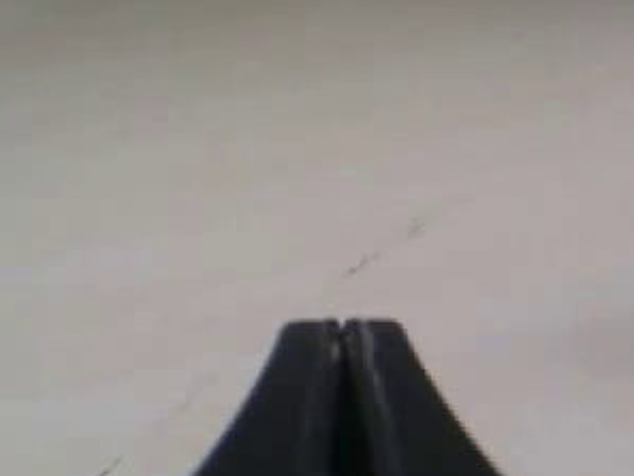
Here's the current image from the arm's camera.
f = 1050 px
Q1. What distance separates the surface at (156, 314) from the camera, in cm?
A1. 39.9 cm

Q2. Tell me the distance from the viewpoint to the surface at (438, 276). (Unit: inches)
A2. 14.8 in

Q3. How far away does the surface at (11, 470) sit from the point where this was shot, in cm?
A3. 36.2 cm

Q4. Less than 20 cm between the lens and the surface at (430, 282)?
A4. No

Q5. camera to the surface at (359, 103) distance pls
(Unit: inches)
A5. 18.3 in

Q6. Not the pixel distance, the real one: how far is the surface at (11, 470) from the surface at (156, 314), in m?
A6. 0.073 m

